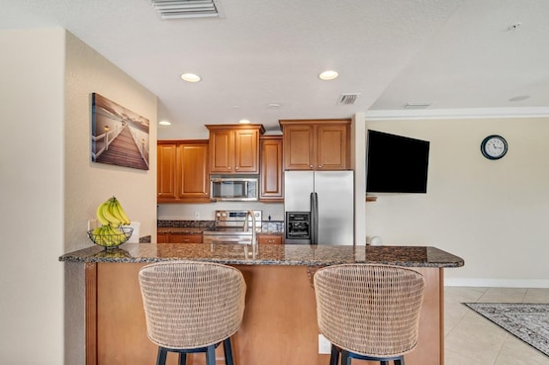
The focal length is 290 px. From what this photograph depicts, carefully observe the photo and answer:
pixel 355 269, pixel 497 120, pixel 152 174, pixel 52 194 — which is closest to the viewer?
pixel 355 269

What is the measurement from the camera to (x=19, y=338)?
167 cm

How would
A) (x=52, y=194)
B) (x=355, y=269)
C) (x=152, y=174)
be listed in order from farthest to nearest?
(x=152, y=174) > (x=52, y=194) > (x=355, y=269)

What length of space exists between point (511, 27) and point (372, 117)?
7.19ft

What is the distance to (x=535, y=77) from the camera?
3064 mm

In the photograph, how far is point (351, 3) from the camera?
4.93 ft

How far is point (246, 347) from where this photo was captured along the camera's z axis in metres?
1.73

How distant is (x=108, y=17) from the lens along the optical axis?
1.62 m

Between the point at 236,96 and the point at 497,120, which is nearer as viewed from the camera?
the point at 236,96

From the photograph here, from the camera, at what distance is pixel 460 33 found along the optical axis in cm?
221

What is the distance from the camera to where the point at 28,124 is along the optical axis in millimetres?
1727

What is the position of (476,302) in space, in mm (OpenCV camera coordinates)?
(2511, 1492, 3525)

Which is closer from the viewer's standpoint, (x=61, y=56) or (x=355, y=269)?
(x=355, y=269)

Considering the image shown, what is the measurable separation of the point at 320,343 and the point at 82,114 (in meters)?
2.06

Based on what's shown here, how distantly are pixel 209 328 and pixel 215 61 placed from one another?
1.78 meters

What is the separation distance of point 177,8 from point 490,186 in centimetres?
459

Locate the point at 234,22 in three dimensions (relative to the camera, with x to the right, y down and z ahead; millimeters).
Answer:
(-225, -908, 1658)

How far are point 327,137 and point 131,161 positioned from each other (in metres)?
2.43

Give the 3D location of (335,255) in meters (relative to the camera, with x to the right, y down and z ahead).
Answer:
(0.36, 0.43, 1.65)

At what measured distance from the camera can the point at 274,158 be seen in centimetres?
423

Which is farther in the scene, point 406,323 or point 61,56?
point 61,56

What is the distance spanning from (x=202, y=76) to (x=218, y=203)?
2.75 m

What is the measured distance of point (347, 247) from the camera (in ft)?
6.34
